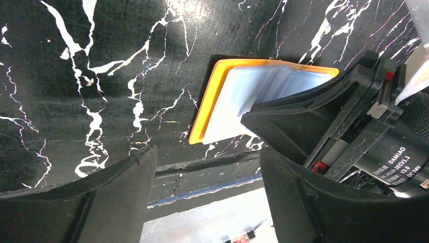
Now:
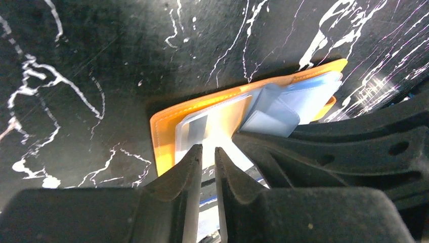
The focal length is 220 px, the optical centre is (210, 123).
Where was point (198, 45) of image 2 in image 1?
[254, 12]
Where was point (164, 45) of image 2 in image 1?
[236, 7]
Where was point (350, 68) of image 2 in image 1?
[347, 58]
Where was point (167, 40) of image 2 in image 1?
[239, 5]
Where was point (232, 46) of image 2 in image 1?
[272, 18]
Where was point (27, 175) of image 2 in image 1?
[130, 95]
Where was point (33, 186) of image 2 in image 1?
[128, 107]
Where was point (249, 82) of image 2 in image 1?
[276, 53]
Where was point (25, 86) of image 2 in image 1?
[164, 18]
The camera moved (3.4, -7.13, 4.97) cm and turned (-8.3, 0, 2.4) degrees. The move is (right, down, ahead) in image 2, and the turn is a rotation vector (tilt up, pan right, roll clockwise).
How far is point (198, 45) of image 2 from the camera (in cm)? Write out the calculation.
Match in image 1: (254, 12)
Lens distortion: small
Without the rotation = (254, 12) rotated by (8.3, 0, -2.4) degrees = (252, -33)
Parallax in y = -33 - 45 = -78 px
Pixels from centre = -33 - 123 = -156 px
Depth = (focal length * move down - pixels from centre * move ahead) / parallax = (220 * (-7.13) - (-156) * 4.97) / (-78) = (-1568.6 - (-775.32)) / (-78) = -793.28 / (-78) = 10.2 cm
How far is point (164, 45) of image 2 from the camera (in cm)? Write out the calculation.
Match in image 1: (236, 7)
Lens distortion: small
Without the rotation = (236, 7) rotated by (8.3, 0, -2.4) degrees = (232, -39)
Parallax in y = -39 - 45 = -84 px
Pixels from centre = -39 - 123 = -162 px
Depth = (focal length * move down - pixels from centre * move ahead) / parallax = (220 * (-7.13) - (-162) * 4.97) / (-84) = (-1568.6 - (-805.14)) / (-84) = -763.46 / (-84) = 9.1 cm
